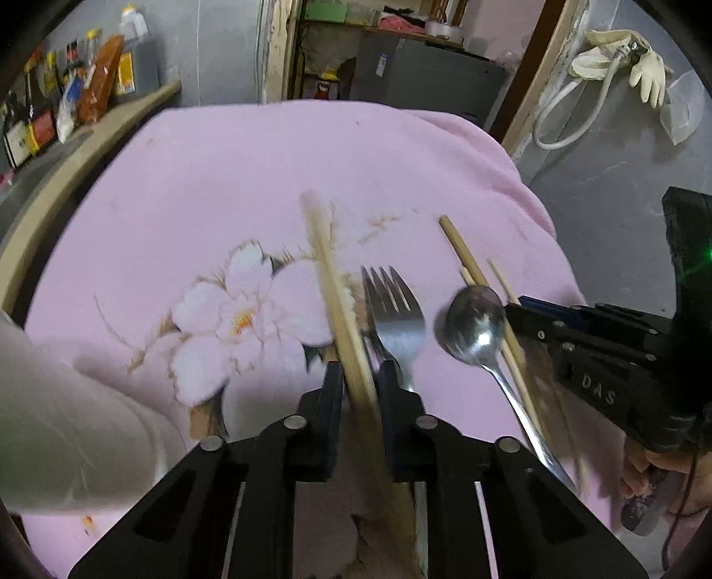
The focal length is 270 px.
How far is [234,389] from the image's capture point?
11.0 cm

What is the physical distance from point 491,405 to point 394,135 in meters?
0.265

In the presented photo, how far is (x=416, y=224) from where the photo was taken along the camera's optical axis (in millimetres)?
191

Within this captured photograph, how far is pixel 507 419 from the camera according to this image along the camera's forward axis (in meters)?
0.126

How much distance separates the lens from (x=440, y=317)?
0.154m

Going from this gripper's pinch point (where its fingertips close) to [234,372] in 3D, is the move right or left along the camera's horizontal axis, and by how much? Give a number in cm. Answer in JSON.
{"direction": "left", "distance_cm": 5.6}

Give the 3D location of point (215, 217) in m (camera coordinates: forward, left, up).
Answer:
(0.160, 0.095, 0.056)

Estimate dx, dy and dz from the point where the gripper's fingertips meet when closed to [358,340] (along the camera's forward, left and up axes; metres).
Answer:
(0.001, 0.000, 0.016)

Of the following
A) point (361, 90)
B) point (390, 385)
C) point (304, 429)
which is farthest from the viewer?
point (361, 90)

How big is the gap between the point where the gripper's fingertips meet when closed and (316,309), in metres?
0.038

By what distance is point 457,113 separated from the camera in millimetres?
879

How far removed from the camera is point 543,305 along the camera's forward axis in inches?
6.11

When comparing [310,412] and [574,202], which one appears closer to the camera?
[310,412]

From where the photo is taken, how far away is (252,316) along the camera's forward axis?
0.130 m

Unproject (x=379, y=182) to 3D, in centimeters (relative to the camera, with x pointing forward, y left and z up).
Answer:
(20.8, -1.8, 9.6)

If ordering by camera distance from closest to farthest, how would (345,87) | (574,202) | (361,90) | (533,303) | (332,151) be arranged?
(533,303), (332,151), (574,202), (361,90), (345,87)

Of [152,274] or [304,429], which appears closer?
[304,429]

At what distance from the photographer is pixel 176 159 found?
7.28 inches

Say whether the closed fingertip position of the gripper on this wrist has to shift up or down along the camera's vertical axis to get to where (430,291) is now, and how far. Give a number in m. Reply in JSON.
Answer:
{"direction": "up", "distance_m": 0.040}

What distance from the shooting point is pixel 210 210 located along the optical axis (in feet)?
0.531

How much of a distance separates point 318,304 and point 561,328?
0.137 m

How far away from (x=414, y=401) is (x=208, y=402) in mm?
90

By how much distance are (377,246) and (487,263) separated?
8.4 cm

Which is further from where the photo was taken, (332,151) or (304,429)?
(332,151)

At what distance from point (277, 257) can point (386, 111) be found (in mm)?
252

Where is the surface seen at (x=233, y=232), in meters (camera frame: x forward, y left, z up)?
(0.156, 0.078, 0.043)

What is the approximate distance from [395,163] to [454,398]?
0.662ft
